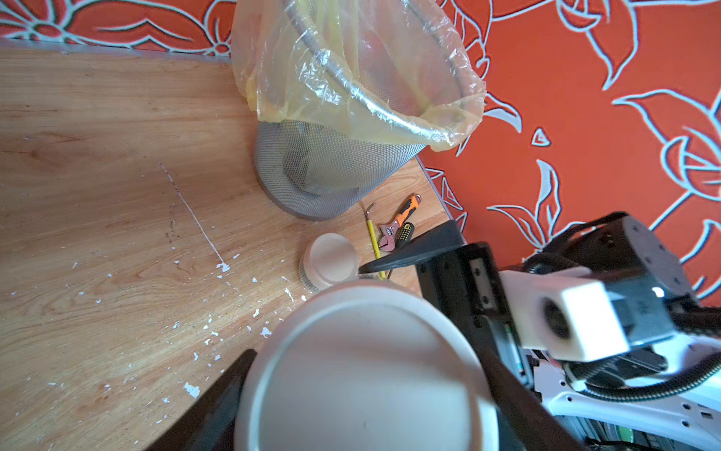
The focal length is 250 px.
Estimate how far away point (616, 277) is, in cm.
14.0
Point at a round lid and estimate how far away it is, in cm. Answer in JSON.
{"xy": [366, 374], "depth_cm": 8.0}
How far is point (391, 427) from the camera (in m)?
0.08
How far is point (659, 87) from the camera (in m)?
0.44
